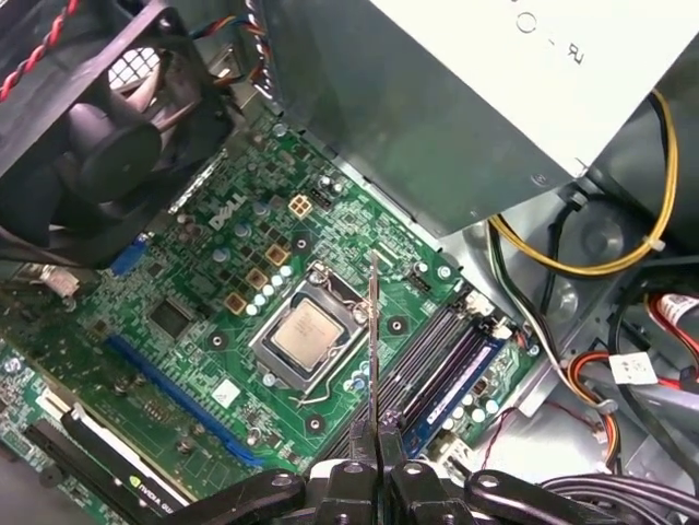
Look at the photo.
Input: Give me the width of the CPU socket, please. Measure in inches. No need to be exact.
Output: 2
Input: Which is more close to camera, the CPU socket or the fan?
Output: fan
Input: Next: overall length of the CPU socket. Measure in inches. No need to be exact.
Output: 3
